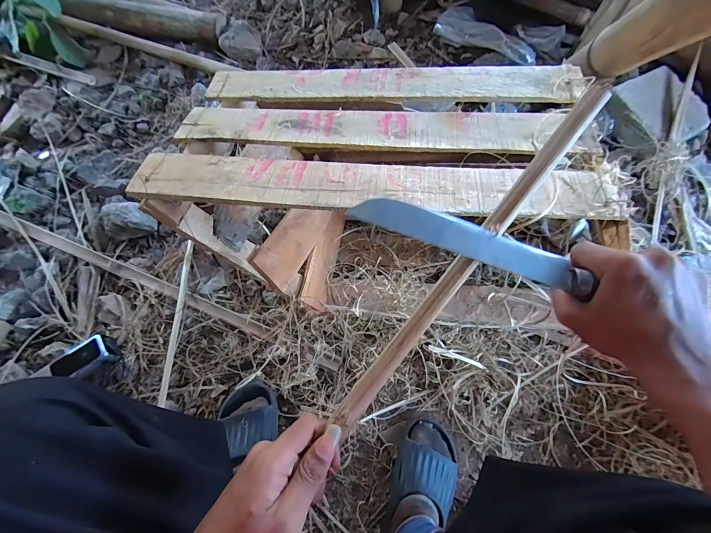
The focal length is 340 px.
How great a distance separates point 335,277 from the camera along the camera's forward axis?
695 millimetres

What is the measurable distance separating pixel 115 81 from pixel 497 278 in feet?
3.826

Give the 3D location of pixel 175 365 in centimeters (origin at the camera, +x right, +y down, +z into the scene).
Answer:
(-35.1, 19.4, 65.5)

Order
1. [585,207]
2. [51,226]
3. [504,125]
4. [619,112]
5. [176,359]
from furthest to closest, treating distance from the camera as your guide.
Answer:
[619,112]
[51,226]
[176,359]
[504,125]
[585,207]

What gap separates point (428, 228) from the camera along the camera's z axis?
24.5cm

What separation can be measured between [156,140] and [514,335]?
0.989 m

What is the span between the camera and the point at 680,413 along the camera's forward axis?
0.227 metres

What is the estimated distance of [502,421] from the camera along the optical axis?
63.2 centimetres

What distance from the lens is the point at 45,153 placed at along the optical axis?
2.800 ft

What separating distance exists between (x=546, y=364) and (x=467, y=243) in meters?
0.509

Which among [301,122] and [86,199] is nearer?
[301,122]

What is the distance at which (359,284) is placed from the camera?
0.661 metres

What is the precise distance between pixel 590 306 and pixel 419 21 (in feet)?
3.828

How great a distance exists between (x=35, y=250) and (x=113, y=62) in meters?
0.664

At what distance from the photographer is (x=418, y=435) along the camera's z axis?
23.73 inches

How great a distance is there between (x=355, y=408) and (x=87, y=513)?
0.664 feet

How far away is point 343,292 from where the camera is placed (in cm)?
65.5

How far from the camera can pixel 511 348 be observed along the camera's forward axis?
65.0 centimetres

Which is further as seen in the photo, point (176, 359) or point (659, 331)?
point (176, 359)

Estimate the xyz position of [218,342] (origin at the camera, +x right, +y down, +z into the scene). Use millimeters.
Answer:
(-274, 152, 670)

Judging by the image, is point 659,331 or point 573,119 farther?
point 573,119

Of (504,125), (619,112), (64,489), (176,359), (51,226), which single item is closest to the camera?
(64,489)

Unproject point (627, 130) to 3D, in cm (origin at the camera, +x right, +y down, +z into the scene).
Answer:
(68.6, -34.4, 84.8)
